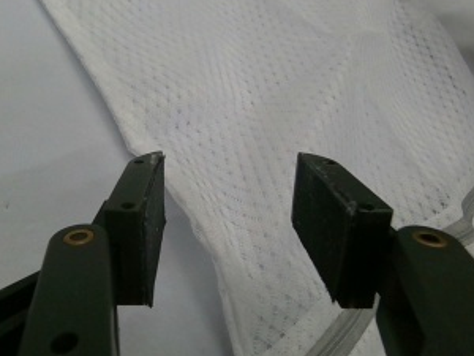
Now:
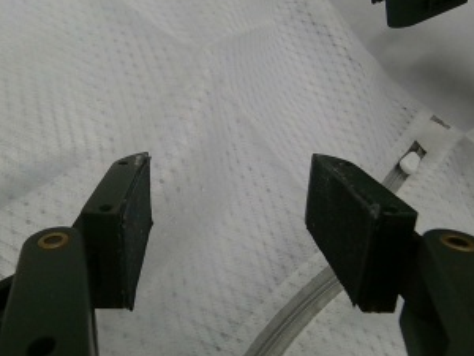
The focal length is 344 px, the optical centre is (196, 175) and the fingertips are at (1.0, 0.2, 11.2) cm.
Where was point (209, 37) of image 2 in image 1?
[348, 29]
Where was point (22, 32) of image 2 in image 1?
[193, 6]
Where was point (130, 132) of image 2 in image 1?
[269, 99]
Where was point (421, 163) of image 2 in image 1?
out of view
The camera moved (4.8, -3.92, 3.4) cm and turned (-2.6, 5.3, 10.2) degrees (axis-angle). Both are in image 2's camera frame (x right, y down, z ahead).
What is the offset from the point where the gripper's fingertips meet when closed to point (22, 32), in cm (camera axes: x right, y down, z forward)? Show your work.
Match in image 1: (193, 6)
Lens distortion: small
Without the rotation = (193, 6) rotated by (2.6, -5.3, -10.2) degrees = (128, -9)
Parallax in x = 128 - 22 = 106 px
Pixels from centre = 128 - 196 = -68 px
Depth = (focal length * move right - pixels from centre * move ahead) / parallax = (344 * 4.8 - (-68) * 3.4) / 106 = (1651.2 - (-231.2)) / 106 = 1882.4 / 106 = 17.8 cm
Right of the camera = (x - centre x) * depth / focal length = (22 - 196) * 17.8 / 344 = -9.0 cm
Down from the camera = (y - centre y) * depth / focal length = (32 - 175) * 17.8 / 344 = -7.4 cm
From the fingertips = (right, down, depth) - fingertips = (-9.0, -7.4, 17.8) - (1.0, 0.2, 11.2) = (-10.0, -7.6, 6.6) cm
Between the fingers? no
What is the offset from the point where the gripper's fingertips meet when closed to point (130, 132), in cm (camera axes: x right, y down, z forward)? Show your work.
Match in image 1: (269, 99)
Lens distortion: small
Without the rotation = (269, 99) rotated by (2.6, -5.3, -10.2) degrees = (221, 75)
Parallax in x = 221 - 130 = 91 px
Pixels from centre = 221 - 196 = 25 px
Depth = (focal length * move right - pixels from centre * move ahead) / parallax = (344 * 4.8 - 25 * 3.4) / 91 = (1651.2 - 85) / 91 = 1566.2 / 91 = 17.2 cm
Right of the camera = (x - centre x) * depth / focal length = (130 - 196) * 17.2 / 344 = -3.3 cm
Down from the camera = (y - centre y) * depth / focal length = (132 - 175) * 17.2 / 344 = -2.1 cm
From the fingertips = (right, down, depth) - fingertips = (-3.3, -2.1, 17.2) - (1.0, 0.2, 11.2) = (-4.3, -2.3, 6.0) cm
Between the fingers? no
